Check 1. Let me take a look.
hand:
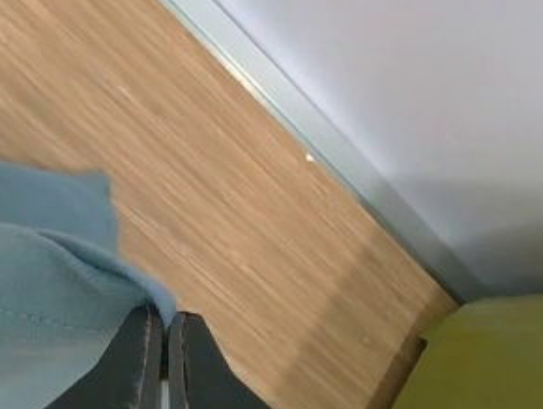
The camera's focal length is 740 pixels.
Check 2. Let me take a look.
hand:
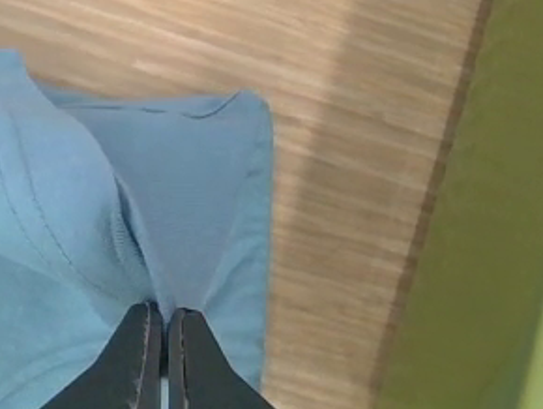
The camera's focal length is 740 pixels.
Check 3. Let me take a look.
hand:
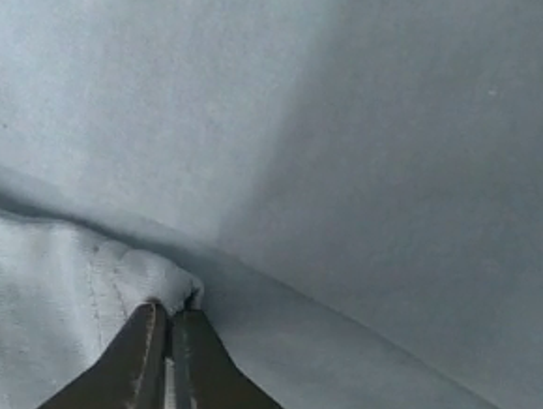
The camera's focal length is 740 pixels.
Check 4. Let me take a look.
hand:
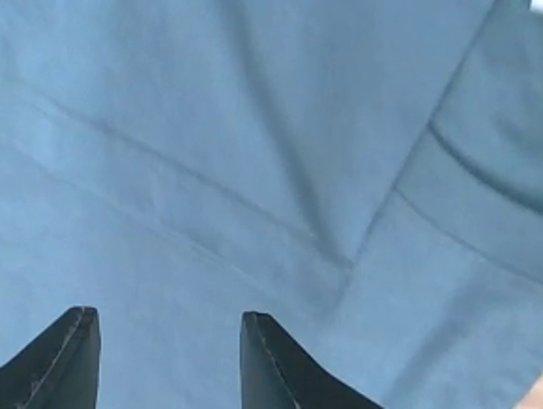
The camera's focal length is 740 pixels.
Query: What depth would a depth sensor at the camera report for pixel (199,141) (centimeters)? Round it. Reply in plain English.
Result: The distance from the camera to pixel (199,141) is 28 cm.
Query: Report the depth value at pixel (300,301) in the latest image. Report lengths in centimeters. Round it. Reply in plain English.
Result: Pixel (300,301) in the latest image sits 28 cm from the camera.
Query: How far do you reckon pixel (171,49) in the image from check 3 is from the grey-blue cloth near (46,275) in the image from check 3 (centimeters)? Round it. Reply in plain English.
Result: distance from pixel (171,49) in the image from check 3 to the grey-blue cloth near (46,275) in the image from check 3 is roughly 6 cm
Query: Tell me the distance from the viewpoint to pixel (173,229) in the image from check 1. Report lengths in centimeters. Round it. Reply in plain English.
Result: By my estimate, pixel (173,229) in the image from check 1 is 41 cm from the camera.
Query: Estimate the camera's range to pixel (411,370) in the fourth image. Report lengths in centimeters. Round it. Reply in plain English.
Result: Measured from the camera, pixel (411,370) in the fourth image is 28 cm away.
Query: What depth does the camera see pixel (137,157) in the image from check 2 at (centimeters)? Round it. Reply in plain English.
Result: By my estimate, pixel (137,157) in the image from check 2 is 34 cm from the camera.
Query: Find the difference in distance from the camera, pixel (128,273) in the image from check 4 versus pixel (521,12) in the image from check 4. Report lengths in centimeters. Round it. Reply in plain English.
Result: Relative to the camera, pixel (128,273) in the image from check 4 is deeper than pixel (521,12) in the image from check 4 by 4 cm.
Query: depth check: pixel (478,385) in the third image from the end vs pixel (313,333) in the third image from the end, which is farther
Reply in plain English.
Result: Of pixel (478,385) in the third image from the end and pixel (313,333) in the third image from the end, the one with the larger depth is pixel (313,333) in the third image from the end.
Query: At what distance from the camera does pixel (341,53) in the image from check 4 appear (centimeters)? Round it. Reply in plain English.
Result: The photo places pixel (341,53) in the image from check 4 at a depth of 27 cm.
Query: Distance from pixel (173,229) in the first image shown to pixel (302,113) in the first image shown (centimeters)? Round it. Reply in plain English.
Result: A straight line from pixel (302,113) in the first image shown to pixel (173,229) in the first image shown would be 12 cm long.
